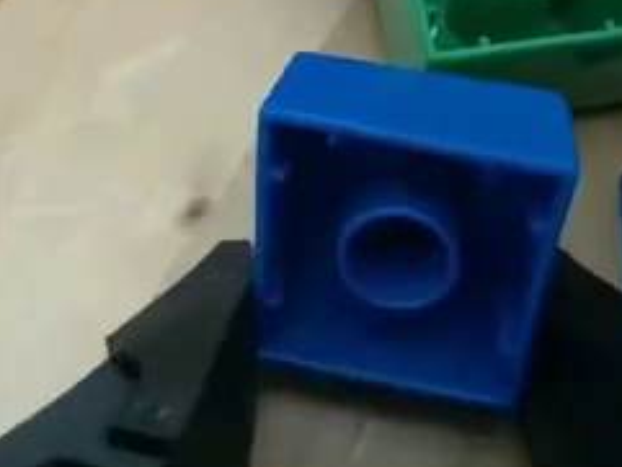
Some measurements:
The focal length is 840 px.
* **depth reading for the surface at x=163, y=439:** 0.062 metres
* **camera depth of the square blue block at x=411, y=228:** 0.096 metres
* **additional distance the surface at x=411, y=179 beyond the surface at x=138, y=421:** 0.027 metres
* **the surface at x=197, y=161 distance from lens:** 0.120 metres
